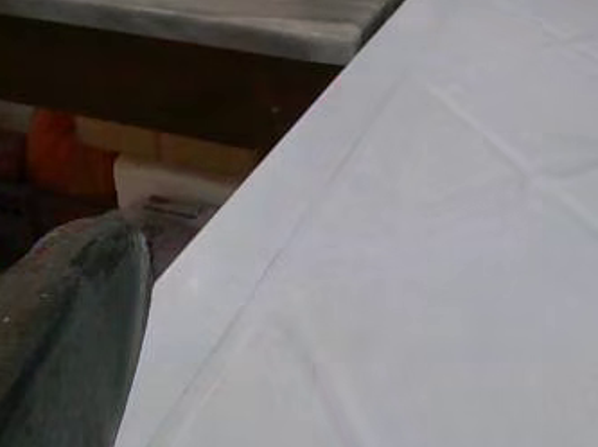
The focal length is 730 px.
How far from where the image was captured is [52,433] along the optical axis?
70 millimetres

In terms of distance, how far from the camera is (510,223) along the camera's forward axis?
0.240 meters

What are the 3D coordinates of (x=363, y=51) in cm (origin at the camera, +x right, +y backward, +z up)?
(3.4, -37.2, 8.9)

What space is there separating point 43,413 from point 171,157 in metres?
1.051

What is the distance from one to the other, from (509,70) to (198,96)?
19.5 cm

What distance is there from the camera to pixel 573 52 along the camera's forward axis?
0.383 m

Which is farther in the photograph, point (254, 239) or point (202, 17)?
point (202, 17)

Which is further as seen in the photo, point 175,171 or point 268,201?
point 175,171

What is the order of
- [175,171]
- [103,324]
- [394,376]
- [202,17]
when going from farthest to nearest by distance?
1. [175,171]
2. [202,17]
3. [394,376]
4. [103,324]

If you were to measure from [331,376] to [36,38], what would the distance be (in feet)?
1.230

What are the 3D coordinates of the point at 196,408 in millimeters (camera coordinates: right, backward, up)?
(-23, -169, -43)

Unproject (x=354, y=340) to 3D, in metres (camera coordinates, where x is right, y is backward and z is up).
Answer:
(0.015, -0.191, -0.030)

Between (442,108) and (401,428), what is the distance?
184 mm

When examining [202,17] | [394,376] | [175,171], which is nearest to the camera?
[394,376]

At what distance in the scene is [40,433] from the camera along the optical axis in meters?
0.067

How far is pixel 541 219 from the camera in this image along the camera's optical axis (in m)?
0.243

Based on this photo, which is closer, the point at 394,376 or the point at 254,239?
the point at 394,376

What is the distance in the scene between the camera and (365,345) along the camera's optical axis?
0.189 meters

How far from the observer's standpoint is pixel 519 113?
0.314m

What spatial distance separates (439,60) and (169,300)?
0.723 feet

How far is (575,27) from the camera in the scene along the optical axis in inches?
16.44

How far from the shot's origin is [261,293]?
206 mm
